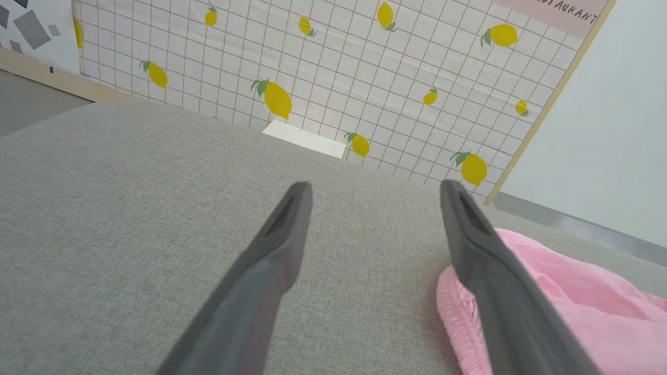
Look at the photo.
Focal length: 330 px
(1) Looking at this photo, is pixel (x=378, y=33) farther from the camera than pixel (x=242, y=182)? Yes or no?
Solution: Yes.
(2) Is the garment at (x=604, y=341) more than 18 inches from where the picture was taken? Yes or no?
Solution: No.
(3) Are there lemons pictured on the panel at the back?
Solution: Yes, there are yellow lemons pictured on the panel at the back.
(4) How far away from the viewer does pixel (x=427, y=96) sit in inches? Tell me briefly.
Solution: 33.9 inches from the camera.
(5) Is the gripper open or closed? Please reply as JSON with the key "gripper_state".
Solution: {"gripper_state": "open"}
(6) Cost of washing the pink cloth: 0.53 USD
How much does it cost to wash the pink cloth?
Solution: Washing the pink cloth costs 0.53 USD.
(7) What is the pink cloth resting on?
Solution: The pink cloth is resting on the grey surface.
